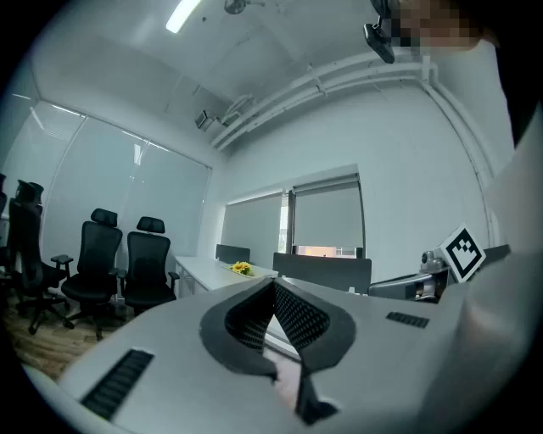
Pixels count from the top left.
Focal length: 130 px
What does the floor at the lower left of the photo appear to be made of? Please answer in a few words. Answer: Wood or wood-look planks.
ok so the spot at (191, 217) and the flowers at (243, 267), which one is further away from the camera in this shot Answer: The spot at (191, 217)
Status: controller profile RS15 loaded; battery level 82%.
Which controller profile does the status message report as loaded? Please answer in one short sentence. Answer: The loaded controller profile is RS15.
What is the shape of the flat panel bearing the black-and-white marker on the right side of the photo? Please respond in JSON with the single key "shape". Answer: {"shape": "square"}
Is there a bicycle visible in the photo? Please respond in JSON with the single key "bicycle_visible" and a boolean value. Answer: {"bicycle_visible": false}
